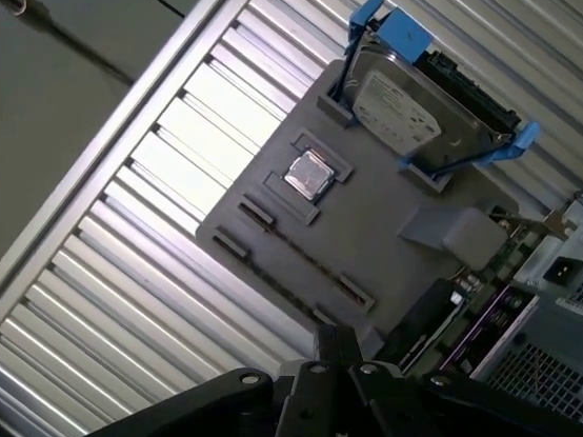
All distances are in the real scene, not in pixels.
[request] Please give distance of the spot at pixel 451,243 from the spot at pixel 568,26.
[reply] around 0.281 m
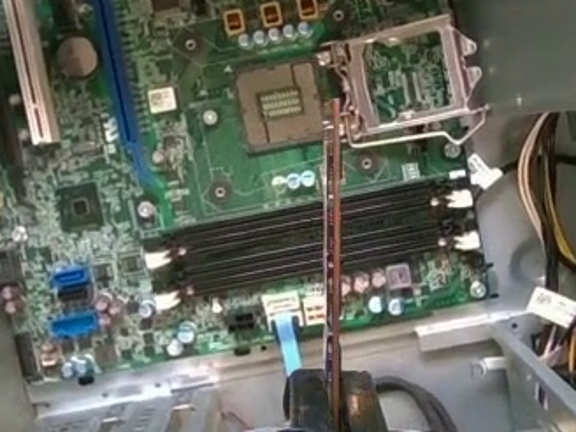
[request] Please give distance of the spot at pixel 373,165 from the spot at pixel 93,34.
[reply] around 0.155 m
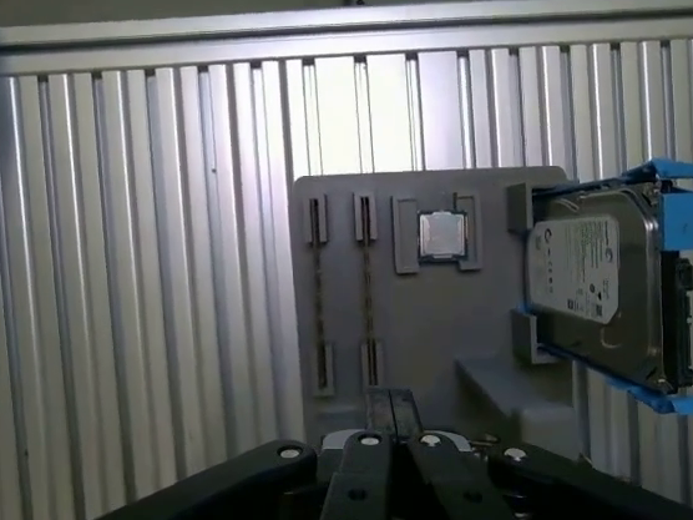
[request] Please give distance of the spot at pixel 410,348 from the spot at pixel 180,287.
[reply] around 0.180 m
